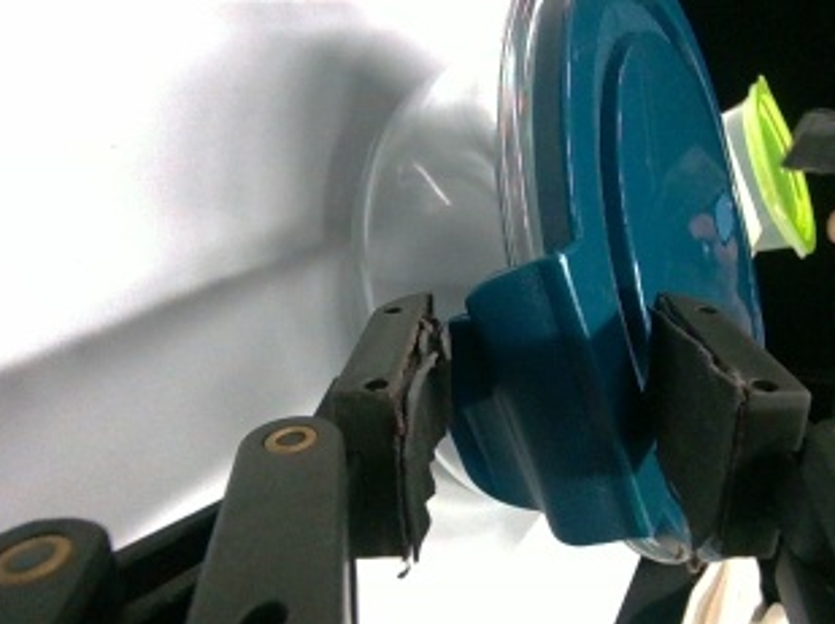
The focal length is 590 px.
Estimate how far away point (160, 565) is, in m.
0.061
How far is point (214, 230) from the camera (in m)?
0.126
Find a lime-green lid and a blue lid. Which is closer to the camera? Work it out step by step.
Lime-green lid: at (757, 106), depth ≈ 33.0 cm
Blue lid: at (582, 344), depth ≈ 9.2 cm
Depths: 9.2 < 33.0
Answer: blue lid
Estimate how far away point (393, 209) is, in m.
0.172
